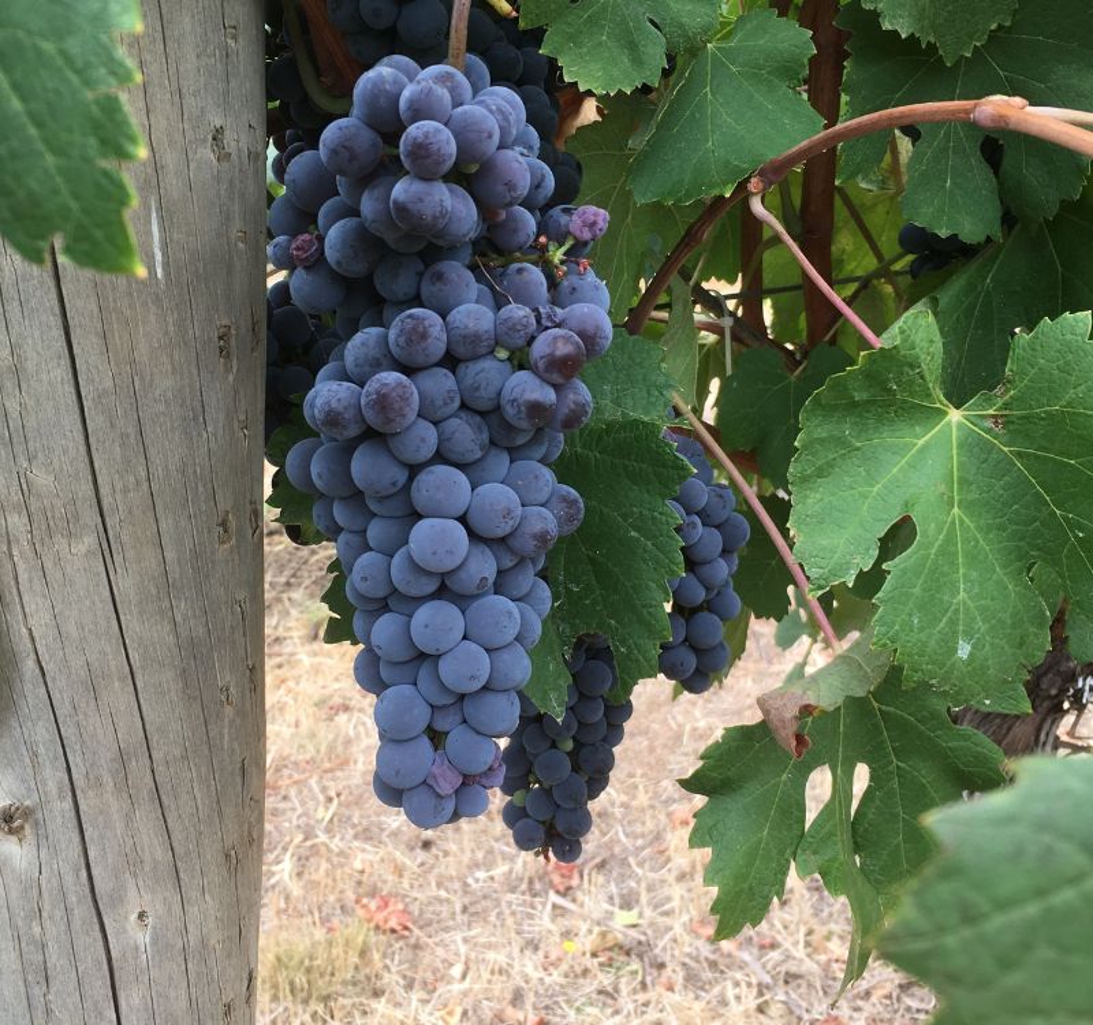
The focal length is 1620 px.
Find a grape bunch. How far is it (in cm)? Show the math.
Pixel: (440, 407)
Endpoints: (435, 69), (451, 817)
Span in pixels = sqrt((451 - 435)^2 + (817 - 69)^2) = 748 px
Actual span: about 18.6 cm
Distance from the camera = focal length * actual span / span in pixels = 1620 * 18.6 / 748 = 40.3 cm
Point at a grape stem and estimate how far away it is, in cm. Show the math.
Pixel: (763, 520)
Endpoints: (681, 397), (842, 645)
Span in pixels = sqrt((842 - 681)^2 + (645 - 397)^2) = 296 px
Actual span: about 9.3 cm
Distance from the camera = focal length * actual span / span in pixels = 1620 * 9.3 / 296 = 50.9 cm
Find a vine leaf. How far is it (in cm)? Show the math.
Pixel: (839, 828)
Endpoints: (705, 875), (978, 733)
Span in pixels = sqrt((978 - 705)^2 + (875 - 733)^2) = 308 px
Actual span: about 9.8 cm
Distance from the camera = focal length * actual span / span in pixels = 1620 * 9.8 / 308 = 51.5 cm
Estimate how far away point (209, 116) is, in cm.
42.1
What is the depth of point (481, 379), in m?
0.40
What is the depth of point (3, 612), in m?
0.43
